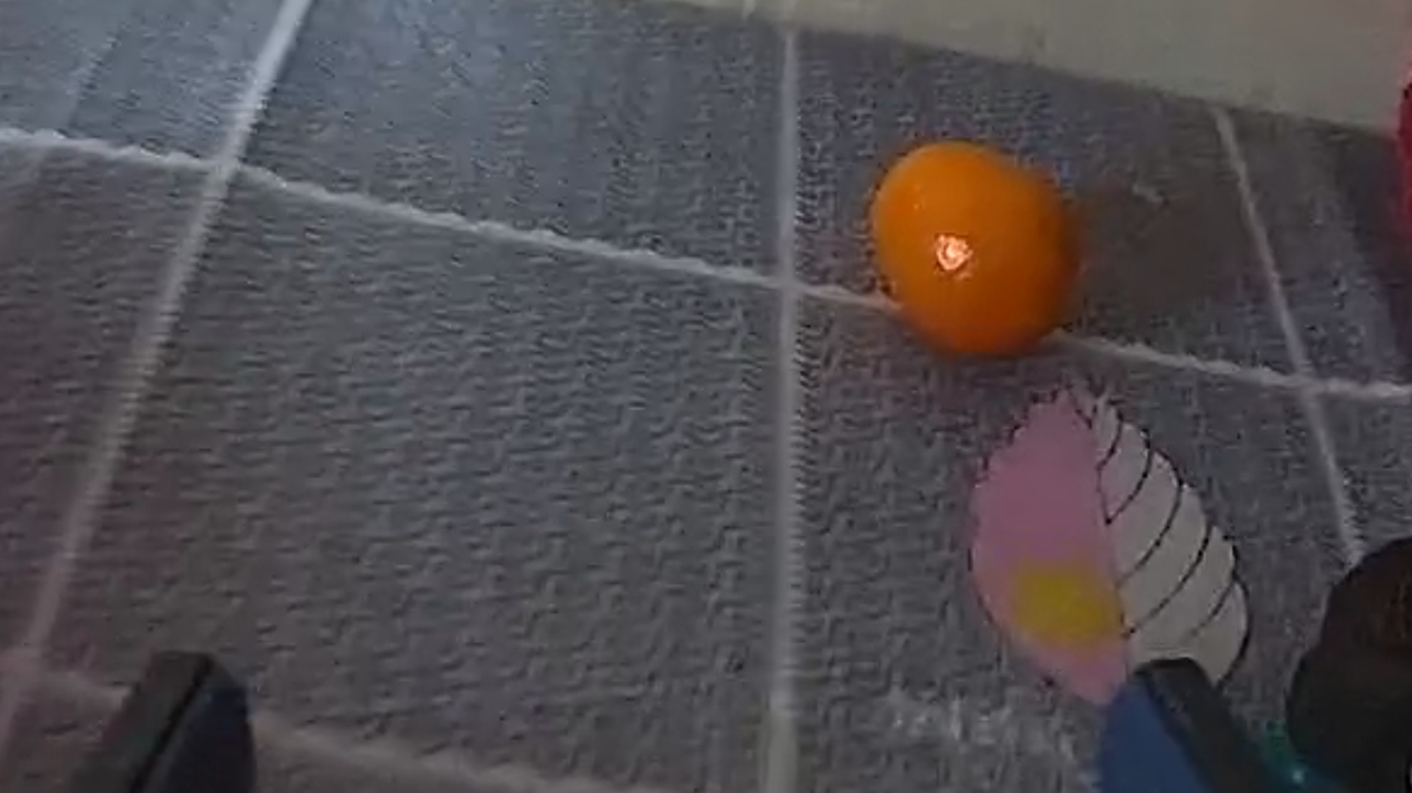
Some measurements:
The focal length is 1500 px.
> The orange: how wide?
1.4 in
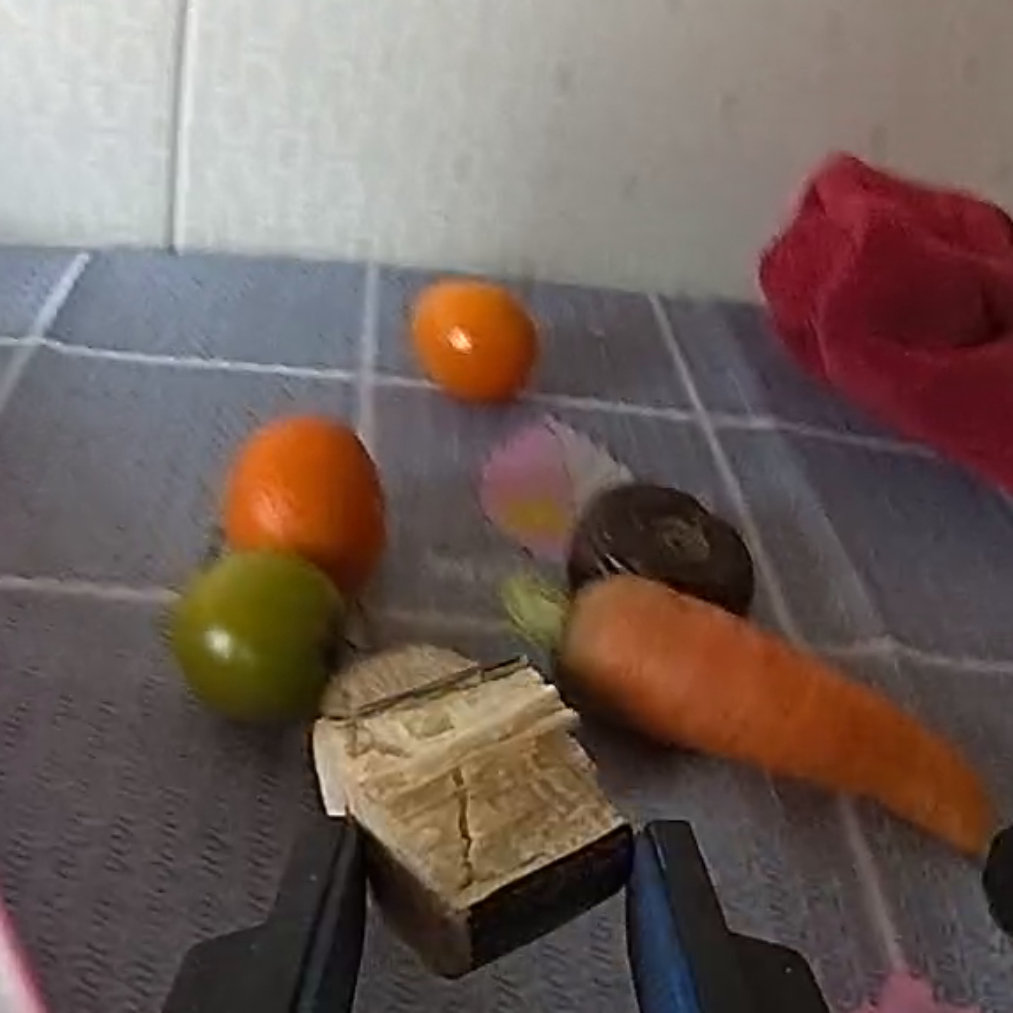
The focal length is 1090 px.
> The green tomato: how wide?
1.2 in
